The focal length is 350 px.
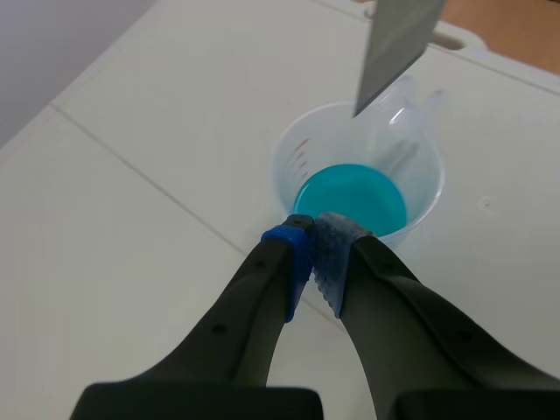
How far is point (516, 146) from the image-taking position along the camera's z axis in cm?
26.7

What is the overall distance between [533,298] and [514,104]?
159 millimetres

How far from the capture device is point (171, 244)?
29.0 centimetres

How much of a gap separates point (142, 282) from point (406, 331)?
25.5 cm

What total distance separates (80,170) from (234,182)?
163mm

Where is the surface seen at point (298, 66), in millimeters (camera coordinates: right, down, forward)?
(16, -147, 336)

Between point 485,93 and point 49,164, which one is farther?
point 49,164

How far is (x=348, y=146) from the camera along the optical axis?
9.41 inches

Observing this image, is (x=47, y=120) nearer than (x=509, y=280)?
No

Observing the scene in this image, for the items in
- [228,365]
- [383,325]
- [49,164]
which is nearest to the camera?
[228,365]

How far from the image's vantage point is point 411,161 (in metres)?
0.229

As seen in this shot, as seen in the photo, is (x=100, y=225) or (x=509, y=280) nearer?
(x=509, y=280)

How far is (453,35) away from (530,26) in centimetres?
39.3

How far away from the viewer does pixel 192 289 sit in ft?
0.891

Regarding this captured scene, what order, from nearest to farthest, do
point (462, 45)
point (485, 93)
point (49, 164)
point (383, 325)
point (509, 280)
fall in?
1. point (383, 325)
2. point (509, 280)
3. point (485, 93)
4. point (462, 45)
5. point (49, 164)

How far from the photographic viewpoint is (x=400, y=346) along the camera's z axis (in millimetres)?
72

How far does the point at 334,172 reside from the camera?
0.258 meters

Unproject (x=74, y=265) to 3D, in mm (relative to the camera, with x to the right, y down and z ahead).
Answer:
(-181, 42, 298)

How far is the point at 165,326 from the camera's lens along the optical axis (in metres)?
0.264

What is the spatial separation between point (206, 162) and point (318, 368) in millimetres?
197

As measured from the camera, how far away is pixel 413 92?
30.1 centimetres

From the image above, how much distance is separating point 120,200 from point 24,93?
0.287m

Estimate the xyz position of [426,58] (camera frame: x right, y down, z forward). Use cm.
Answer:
(13.2, -14.6, 31.2)
